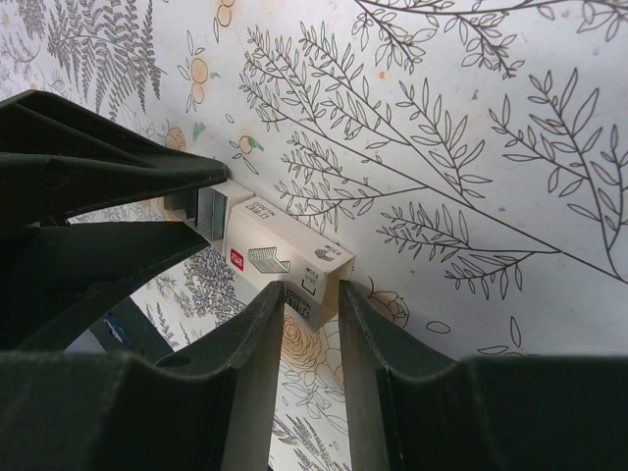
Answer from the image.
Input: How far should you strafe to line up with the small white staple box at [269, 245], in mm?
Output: left: 16 millimeters
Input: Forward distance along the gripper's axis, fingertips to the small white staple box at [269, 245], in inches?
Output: 0.6 inches
